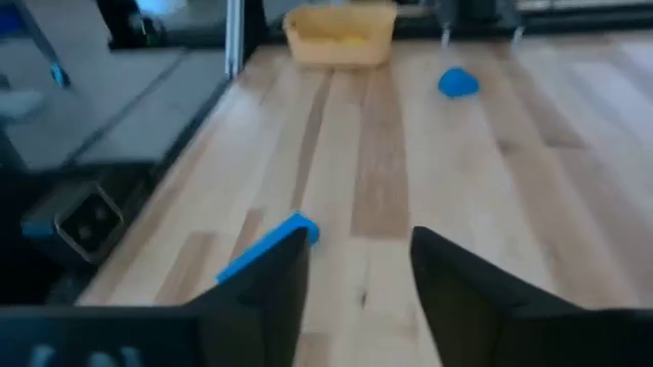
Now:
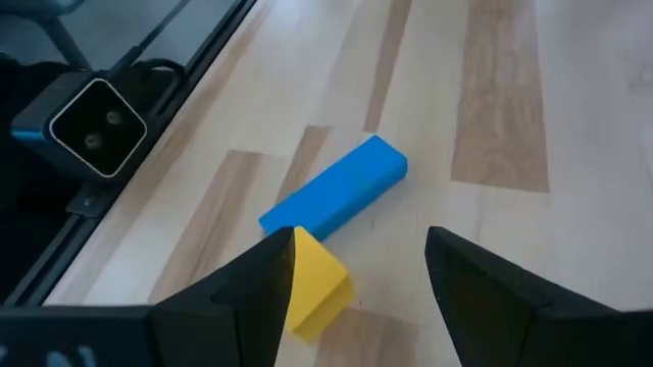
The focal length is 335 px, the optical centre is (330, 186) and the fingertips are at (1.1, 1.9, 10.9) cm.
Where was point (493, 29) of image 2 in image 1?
[378, 135]
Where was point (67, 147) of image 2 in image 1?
[68, 239]
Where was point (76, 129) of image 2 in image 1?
[73, 225]
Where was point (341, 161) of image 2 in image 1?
[276, 230]
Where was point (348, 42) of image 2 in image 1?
[278, 147]
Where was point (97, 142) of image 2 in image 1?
[88, 232]
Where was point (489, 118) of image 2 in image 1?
[374, 194]
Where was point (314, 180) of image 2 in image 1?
[257, 246]
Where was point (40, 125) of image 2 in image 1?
[49, 225]
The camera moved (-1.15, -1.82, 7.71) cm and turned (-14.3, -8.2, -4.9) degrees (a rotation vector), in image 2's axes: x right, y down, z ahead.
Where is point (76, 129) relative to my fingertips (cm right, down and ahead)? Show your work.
In image 1: (73, 225)
Lens distortion: small
With the camera's turn undone = (73, 225) rotated by (14.3, 8.2, 4.9) degrees = (141, 123)
Shift in x = 141 - 76 = 65 px
Pixels from centre = 141 - 330 = -189 px
Depth = (focal length × move right - pixels from centre × move ahead) / shift = (335 × (-1.15) - (-189) × 7.71) / 65 = (-385.25 - (-1457.19)) / 65 = 1071.94 / 65 = 16.5 cm
Right of the camera ≈ -12.7 cm
Down from the camera ≈ -2.8 cm
From the fingertips = (right, down, depth) - fingertips = (-12.7, -2.8, 16.5) - (1.1, 1.9, 10.9) = (-13.8, -4.7, 5.6) cm
Would closing now pinch that exact spot? no
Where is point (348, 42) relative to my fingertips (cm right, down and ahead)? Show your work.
In image 1: (278, 147)
Lens distortion: small
With the camera's turn undone = (278, 147) rotated by (14.3, 8.2, 4.9) degrees = (332, 56)
Shift in x = 332 - 348 = -16 px
Pixels from centre = 332 - 330 = 2 px
Depth = (focal length × move right - pixels from centre × move ahead) / shift = (335 × (-1.15) - 2 × 7.71) / (-16) = (-385.25 - 15.42) / (-16) = -400.67 / (-16) = 25.0 cm
Right of the camera = (x - centre x) × depth / focal length = (348 - 330) × 25.0 / 335 = 1.3 cm
Down from the camera = (y - centre y) × depth / focal length = (42 - 186) × 25.0 / 335 = -10.7 cm
From the fingertips = (right, down, depth) - fingertips = (1.3, -10.7, 25.0) - (1.1, 1.9, 10.9) = (0.2, -12.6, 14.1) cm
Would closing now pinch that exact spot? no
